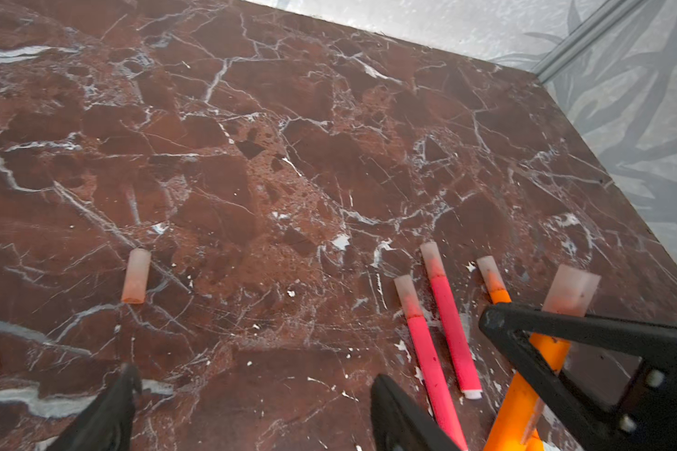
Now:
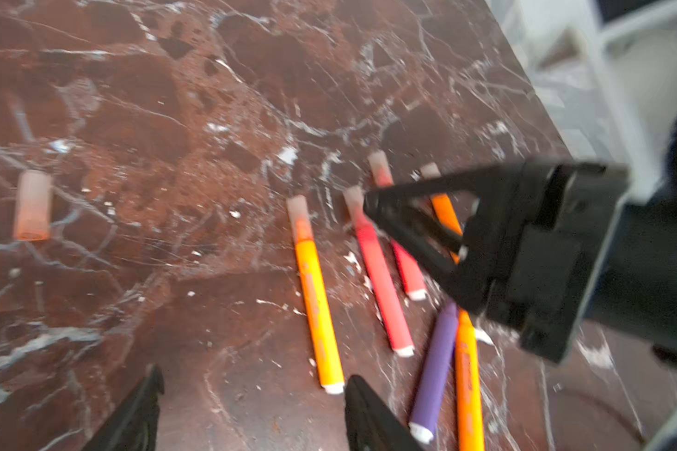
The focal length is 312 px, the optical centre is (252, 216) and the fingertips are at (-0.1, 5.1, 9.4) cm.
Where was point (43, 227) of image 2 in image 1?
[142, 293]
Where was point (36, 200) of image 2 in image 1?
[139, 272]
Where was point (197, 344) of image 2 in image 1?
[252, 411]
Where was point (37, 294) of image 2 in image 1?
[131, 348]
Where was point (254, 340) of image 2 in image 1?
[303, 416]
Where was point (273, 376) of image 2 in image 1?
out of view
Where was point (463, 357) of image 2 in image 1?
out of view
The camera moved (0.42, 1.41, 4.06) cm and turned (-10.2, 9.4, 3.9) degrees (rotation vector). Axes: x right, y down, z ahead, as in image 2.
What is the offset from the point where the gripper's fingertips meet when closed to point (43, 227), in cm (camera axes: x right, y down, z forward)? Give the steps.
In image 1: (142, 293)
Lens distortion: small
With the camera's turn undone = (142, 293) rotated by (10.2, -9.4, -3.9) degrees = (89, 249)
Shift in x = 89 − 43 = 46 px
Pixels from centre = 89 − 252 = -163 px
Depth = (focal length × move right − pixels from centre × move ahead) ÷ shift = (312 × 0.42 − (-163) × 4.06) ÷ 46 = (131.04 − (-661.78)) ÷ 46 = 792.82 ÷ 46 = 17.2 cm
Right of the camera = (x − centre x) × depth ÷ focal length = (43 − 252) × 17.2 ÷ 312 = -11.5 cm
Down from the camera = (y − centre y) × depth ÷ focal length = (227 − 216) × 17.2 ÷ 312 = 0.6 cm
Offset = (right, down, depth) − fingertips = (-11.5, 0.6, 17.2) − (-0.1, 5.1, 9.4) = (-11.4, -4.5, 7.8) cm
Between the fingers? no
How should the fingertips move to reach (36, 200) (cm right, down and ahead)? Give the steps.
In image 1: (139, 272)
Lens distortion: small
With the camera's turn undone = (139, 272) rotated by (10.2, -9.4, -3.9) degrees = (82, 228)
Shift in x = 82 − 36 = 46 px
Pixels from centre = 82 − 252 = -170 px
Depth = (focal length × move right − pixels from centre × move ahead) ÷ shift = (312 × 0.42 − (-170) × 4.06) ÷ 46 = (131.04 − (-690.2)) ÷ 46 = 821.24 ÷ 46 = 17.9 cm
Right of the camera = (x − centre x) × depth ÷ focal length = (36 − 252) × 17.9 ÷ 312 = -12.4 cm
Down from the camera = (y − centre y) × depth ÷ focal length = (200 − 216) × 17.9 ÷ 312 = -0.9 cm
Offset = (right, down, depth) − fingertips = (-12.4, -0.9, 17.9) − (-0.1, 5.1, 9.4) = (-12.3, -6.0, 8.5) cm
Between the fingers? no
